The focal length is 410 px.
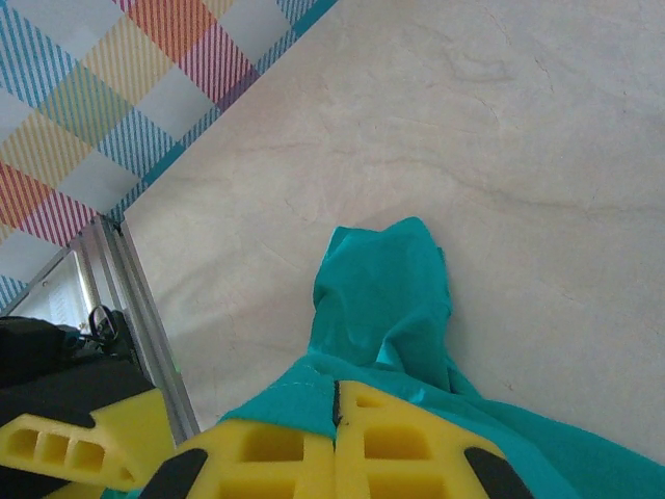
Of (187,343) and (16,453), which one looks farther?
(187,343)

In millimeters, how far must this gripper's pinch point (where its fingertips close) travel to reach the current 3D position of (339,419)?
22

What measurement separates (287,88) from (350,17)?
13.3cm

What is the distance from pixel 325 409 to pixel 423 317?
0.229 metres

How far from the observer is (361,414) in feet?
0.243

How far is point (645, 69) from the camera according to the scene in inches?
13.51

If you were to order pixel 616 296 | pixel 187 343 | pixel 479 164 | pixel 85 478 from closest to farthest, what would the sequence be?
pixel 85 478
pixel 616 296
pixel 479 164
pixel 187 343

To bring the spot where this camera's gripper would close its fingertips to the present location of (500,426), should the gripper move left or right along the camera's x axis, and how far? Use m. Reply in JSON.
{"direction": "right", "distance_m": 0.114}

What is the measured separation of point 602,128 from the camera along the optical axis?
0.340 metres

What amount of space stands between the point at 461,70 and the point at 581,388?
329 mm

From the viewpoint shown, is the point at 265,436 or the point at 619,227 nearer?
the point at 265,436

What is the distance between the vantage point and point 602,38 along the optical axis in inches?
14.69

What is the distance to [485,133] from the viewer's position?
390mm

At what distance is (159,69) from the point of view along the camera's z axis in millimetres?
582

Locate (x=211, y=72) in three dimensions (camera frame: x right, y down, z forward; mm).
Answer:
(-179, -275, 624)

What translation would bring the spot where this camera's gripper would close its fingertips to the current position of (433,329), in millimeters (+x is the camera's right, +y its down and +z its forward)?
(74, 20, 197)

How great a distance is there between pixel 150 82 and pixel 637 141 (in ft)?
1.934

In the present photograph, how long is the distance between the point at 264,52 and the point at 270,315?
44.9 centimetres

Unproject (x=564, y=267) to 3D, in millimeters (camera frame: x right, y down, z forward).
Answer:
(182, 13, 311)

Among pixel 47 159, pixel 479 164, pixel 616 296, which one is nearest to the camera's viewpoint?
pixel 616 296

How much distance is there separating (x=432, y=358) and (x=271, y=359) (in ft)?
0.560

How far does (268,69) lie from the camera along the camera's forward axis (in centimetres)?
60.6

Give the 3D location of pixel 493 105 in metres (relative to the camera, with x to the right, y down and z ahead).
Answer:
(0.163, -0.143, 0.399)

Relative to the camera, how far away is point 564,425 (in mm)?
263

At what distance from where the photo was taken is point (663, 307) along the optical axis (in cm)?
27.2

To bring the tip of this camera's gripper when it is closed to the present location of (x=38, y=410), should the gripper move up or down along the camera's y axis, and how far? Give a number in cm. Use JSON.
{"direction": "down", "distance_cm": 2.1}

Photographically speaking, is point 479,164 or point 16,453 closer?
point 16,453
